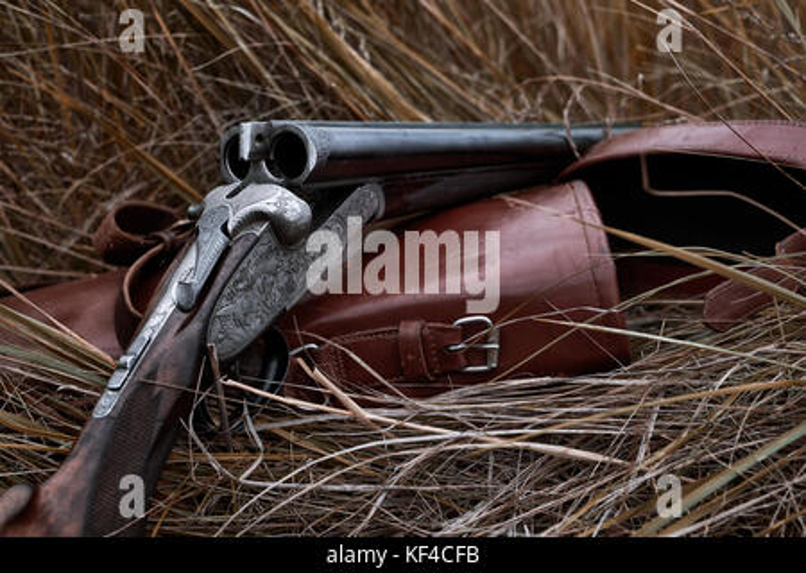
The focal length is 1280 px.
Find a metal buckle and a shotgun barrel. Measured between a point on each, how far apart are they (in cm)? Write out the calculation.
Metal buckle: pixel (486, 344), depth ≈ 77.4 cm
Shotgun barrel: pixel (400, 151), depth ≈ 79.5 cm
Gap across the image ≈ 13.0 cm
Depth gap = 79.5 - 77.4 = 2.1 cm
Distance = sqrt(gap across the image^2 + depth gap^2) = sqrt(13.0^2 + 2.1^2) = 13.2 cm
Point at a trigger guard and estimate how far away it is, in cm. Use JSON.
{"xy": [255, 380], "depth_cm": 75.7}
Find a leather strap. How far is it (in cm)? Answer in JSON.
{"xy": [391, 355], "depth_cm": 78.2}
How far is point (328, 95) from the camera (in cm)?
97.6
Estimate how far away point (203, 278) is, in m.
0.70
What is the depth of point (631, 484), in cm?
65.3
